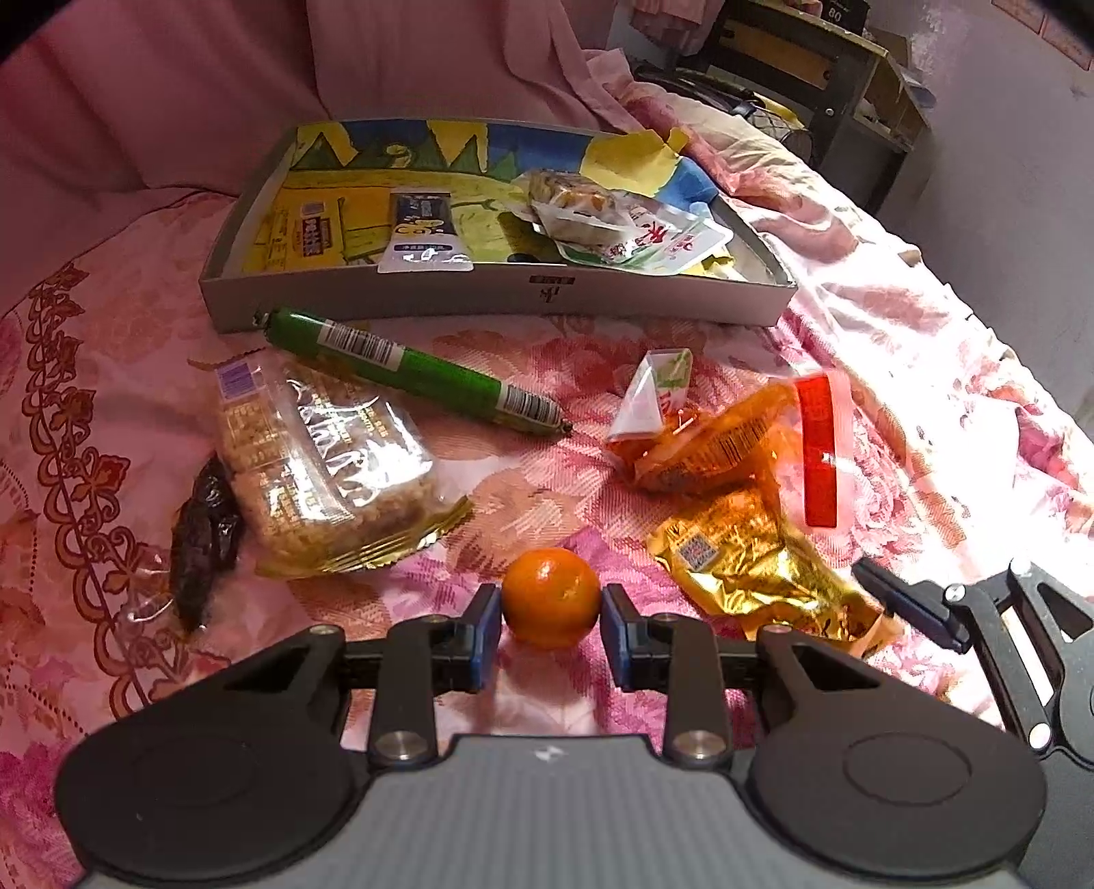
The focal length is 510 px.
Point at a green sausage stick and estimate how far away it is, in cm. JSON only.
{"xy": [417, 369], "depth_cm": 19.8}
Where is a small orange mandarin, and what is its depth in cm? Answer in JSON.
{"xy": [550, 597], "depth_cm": 14.1}
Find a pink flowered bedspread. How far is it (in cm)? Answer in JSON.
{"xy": [561, 369], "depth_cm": 25.1}
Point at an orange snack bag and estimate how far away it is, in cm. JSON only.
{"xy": [711, 445], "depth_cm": 19.5}
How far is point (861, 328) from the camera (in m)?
0.370
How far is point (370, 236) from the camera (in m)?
0.285
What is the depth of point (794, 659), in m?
0.080
